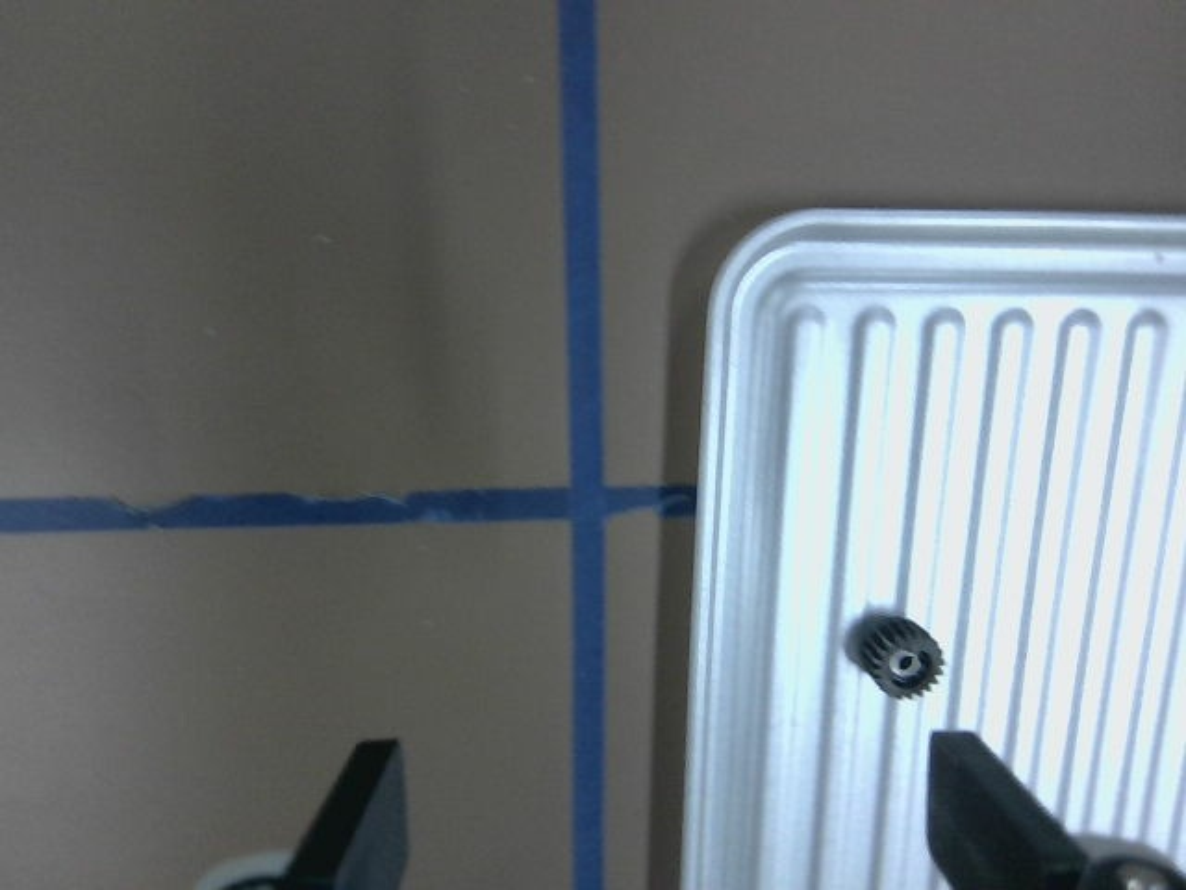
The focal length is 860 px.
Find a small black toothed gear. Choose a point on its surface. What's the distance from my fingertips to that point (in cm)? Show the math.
Where the fingertips would meet: at (662, 761), depth ~ 16.0 cm
Small black toothed gear: at (895, 653), depth ~ 25.0 cm
Ahead = object depth - fingertip depth = 25.0 - 16.0 = 9.0 cm
Right of the fingertips ~ 7.4 cm
Down from the fingertips ~ 0.3 cm
Total distance = sqrt(ahead**2 + right**2 + down**2) = sqrt(9.0**2 + 7.4**2 + 0.3**2) = 11.7 cm
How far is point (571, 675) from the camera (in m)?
0.259
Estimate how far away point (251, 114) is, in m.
0.223
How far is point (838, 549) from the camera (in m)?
0.255
